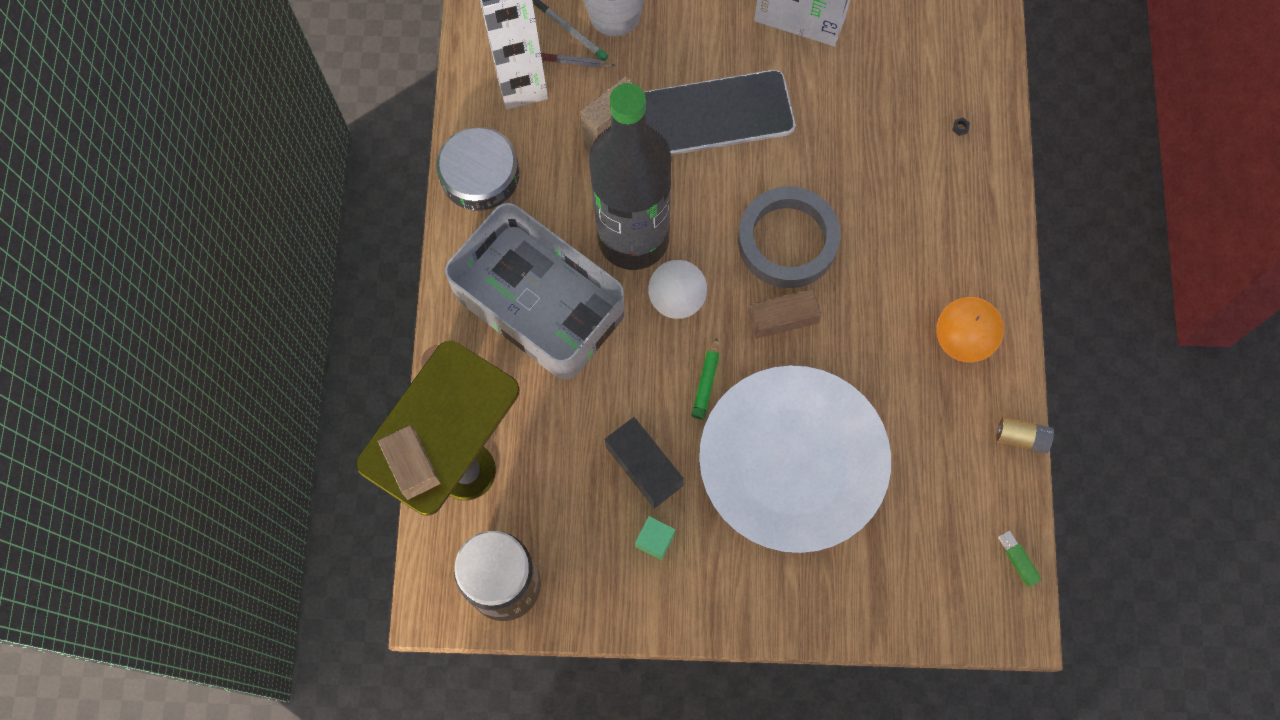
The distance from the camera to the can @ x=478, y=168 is 1.41 m.
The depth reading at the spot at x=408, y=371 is 2.36 m.
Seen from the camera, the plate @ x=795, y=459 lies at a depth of 1.35 m.
